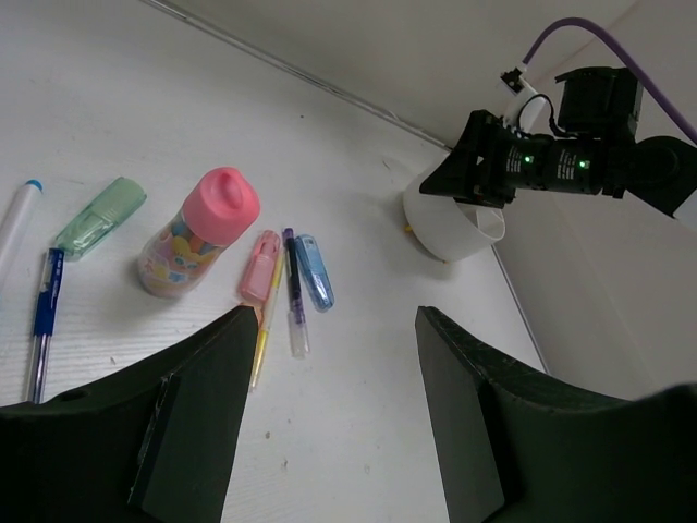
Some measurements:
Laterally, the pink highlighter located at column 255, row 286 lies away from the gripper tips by eighty-one millimetres left.
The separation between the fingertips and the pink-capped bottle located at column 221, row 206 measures one hundred forty-two millimetres.
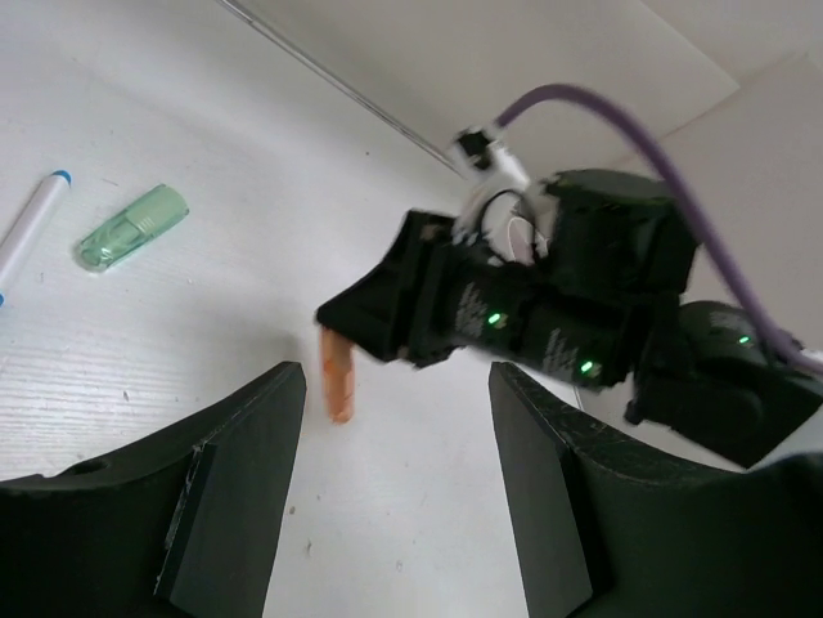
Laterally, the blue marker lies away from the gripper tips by two hundred ten millimetres left.
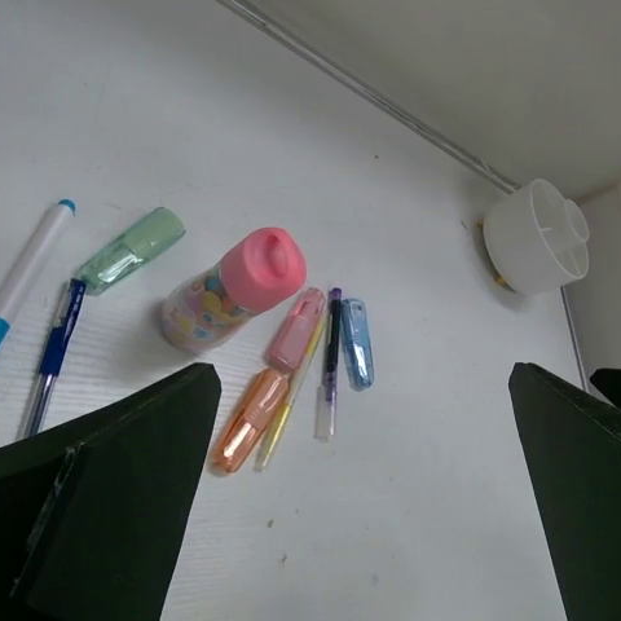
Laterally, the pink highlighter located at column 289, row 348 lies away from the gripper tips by sixty-nine millimetres left.
